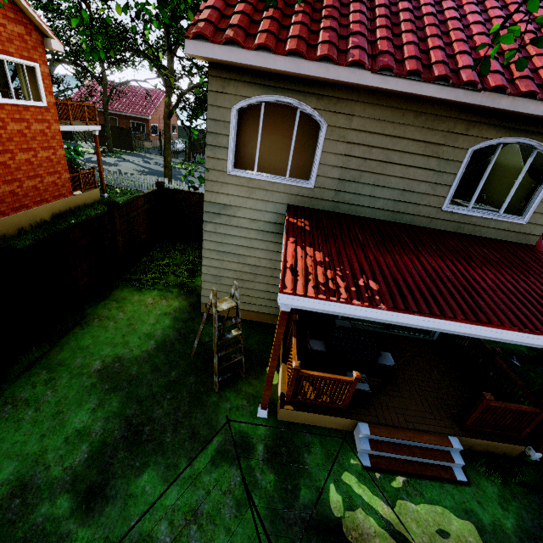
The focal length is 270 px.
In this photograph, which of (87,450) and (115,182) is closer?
(87,450)

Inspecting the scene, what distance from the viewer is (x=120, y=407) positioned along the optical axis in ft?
17.3

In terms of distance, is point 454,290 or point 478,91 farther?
point 478,91

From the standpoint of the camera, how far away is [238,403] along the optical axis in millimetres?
5719

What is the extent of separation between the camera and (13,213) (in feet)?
33.8

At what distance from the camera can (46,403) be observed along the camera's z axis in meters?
5.12

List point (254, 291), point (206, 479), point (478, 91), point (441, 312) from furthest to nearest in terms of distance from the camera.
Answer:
point (254, 291)
point (478, 91)
point (206, 479)
point (441, 312)

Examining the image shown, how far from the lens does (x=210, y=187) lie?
639 cm

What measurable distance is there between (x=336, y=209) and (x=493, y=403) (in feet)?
16.2

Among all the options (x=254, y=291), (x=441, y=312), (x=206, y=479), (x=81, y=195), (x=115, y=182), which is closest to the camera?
(x=441, y=312)

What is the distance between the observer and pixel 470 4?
5961 mm

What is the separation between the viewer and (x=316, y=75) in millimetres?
4867

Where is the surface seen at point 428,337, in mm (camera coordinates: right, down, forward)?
(4637, 1938, 8000)

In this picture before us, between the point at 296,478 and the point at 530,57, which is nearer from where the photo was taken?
the point at 296,478

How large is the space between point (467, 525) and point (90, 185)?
18314 millimetres

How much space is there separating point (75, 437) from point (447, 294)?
672 centimetres

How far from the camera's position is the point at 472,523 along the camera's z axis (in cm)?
446

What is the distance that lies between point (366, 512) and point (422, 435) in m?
1.84

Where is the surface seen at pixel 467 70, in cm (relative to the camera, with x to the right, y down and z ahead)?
(348, -357, 484)

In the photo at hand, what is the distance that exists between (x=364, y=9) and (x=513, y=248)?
606 centimetres

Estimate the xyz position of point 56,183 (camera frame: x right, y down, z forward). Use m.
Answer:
(-9.52, -3.89, 12.02)

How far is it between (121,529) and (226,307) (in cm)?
353

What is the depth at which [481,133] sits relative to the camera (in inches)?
218
